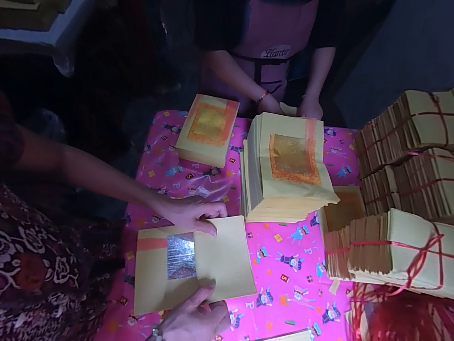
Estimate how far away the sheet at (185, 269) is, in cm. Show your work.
Endpoints: (134, 276), (249, 255)
Actual size ≈ 24.1 cm
Size in the image = sqrt((249 - 134)^2 + (276 - 255)^2) = 117 px
Focal length ≈ 200 px
Depth = focal length * actual size / size in the image = 200 * 24.1 / 117 = 41.2 cm
